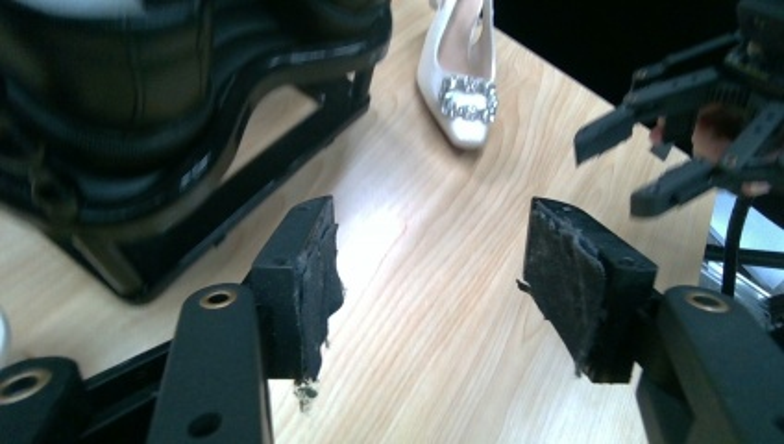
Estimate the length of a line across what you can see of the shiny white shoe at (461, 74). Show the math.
Actual span ≈ 7.9 cm
Edges: (416, 74), (494, 74)
Span in pixels = 494 − 416 = 78 px
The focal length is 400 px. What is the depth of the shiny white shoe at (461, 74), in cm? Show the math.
Distance = focal length × actual span ÷ span in pixels = 400 × 7.9 ÷ 78 = 40.5 cm
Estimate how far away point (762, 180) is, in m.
0.206
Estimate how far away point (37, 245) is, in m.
0.261
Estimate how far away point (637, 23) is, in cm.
102.9
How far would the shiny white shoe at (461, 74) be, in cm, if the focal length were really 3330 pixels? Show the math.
Distance = focal length × actual span ÷ span in pixels = 3330 × 7.9 ÷ 78 = 337.3 cm
